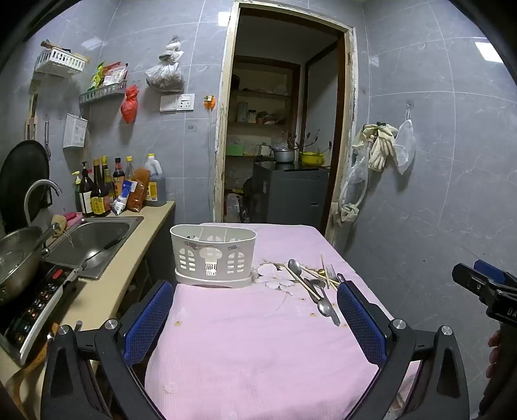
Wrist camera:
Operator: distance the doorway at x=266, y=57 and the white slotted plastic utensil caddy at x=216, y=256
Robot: 230.5 cm
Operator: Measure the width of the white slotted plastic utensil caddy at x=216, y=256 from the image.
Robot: 17.4 cm
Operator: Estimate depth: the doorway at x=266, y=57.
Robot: 164.1 cm
